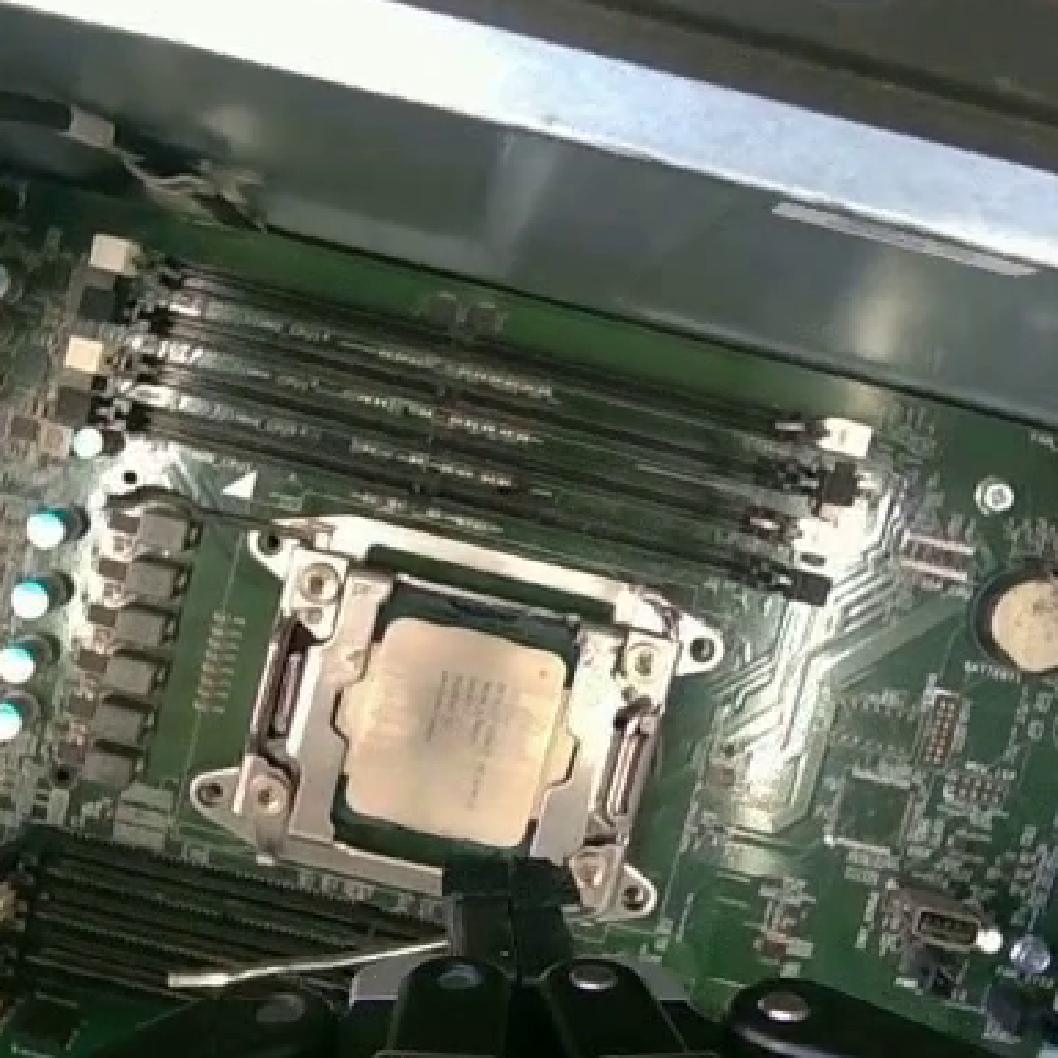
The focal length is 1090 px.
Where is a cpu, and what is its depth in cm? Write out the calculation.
Location: (452, 713)
Edge pixels: (339, 702), (549, 757)
Span in pixels = √((549 - 339)² + (757 - 702)²) = 217 px
True span ≈ 4.5 cm
Distance = focal length · true span / span in pixels = 1090 · 4.5 / 217 = 22.6 cm
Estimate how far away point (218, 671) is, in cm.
23.2
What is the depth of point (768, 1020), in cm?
10.5
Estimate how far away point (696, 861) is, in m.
0.23
